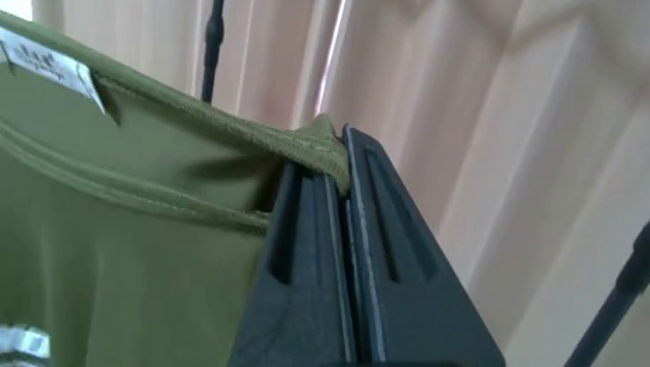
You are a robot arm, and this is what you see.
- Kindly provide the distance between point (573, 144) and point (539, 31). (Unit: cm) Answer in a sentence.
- It comes to 16.6 cm.
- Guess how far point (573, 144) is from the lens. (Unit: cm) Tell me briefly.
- About 66.5 cm from the camera.
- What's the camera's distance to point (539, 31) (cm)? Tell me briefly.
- Roughly 64.2 cm.
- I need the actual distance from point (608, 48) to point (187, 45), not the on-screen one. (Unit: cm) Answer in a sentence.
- It's about 94.5 cm.
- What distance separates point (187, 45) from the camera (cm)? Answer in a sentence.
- It's roughly 117.2 cm from the lens.
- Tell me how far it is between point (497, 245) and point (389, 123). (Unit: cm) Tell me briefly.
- Roughly 28.1 cm in a straight line.
